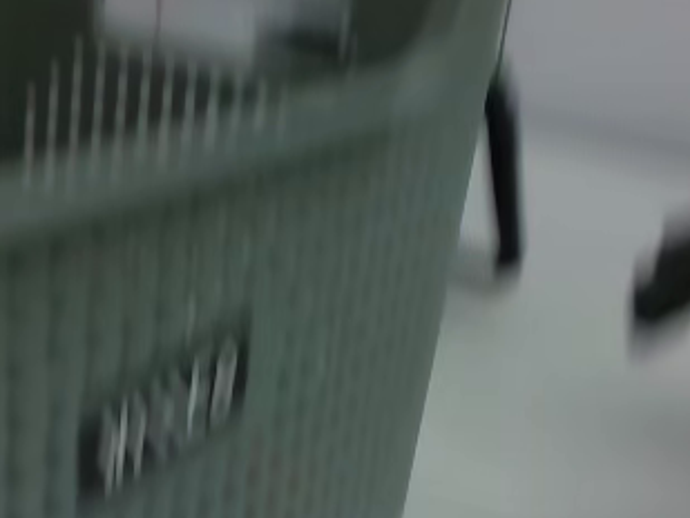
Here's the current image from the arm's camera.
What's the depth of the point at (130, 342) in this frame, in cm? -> around 27cm
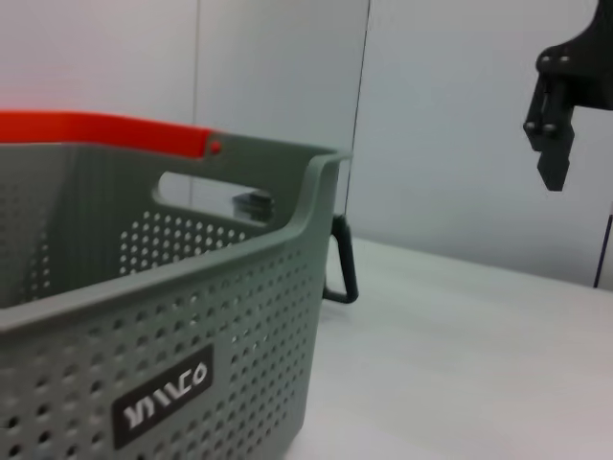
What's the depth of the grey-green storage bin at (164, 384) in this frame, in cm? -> around 23cm
